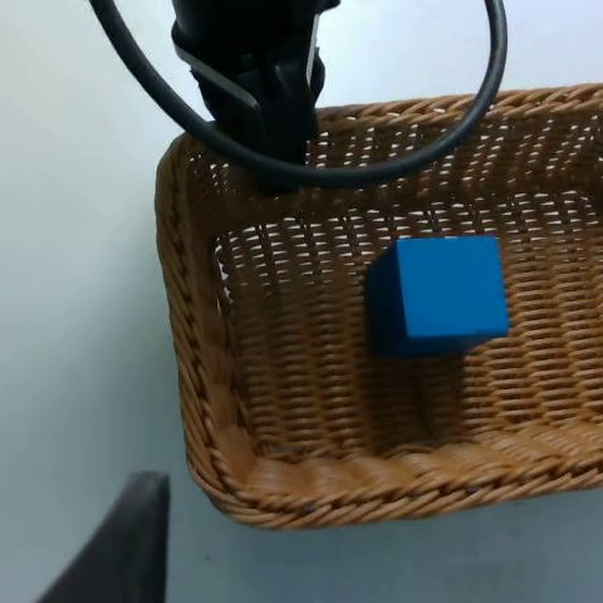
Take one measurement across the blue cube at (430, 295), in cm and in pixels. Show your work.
Physical size ≈ 7.3 cm
Edge pixels: (367, 303), (504, 286)
Apparent size = √((504 - 367)² + (303 - 286)²) = 138 px
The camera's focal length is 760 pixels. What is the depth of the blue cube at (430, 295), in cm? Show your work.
Depth = focal length · physical size / apparent size = 760 · 7.3 / 138 = 40.2 cm
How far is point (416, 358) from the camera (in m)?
0.431
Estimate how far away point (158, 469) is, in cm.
41.8
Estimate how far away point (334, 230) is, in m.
0.457
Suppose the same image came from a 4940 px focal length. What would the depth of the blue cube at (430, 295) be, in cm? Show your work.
Depth = focal length · physical size / apparent size = 4940 · 7.3 / 138 = 261.3 cm
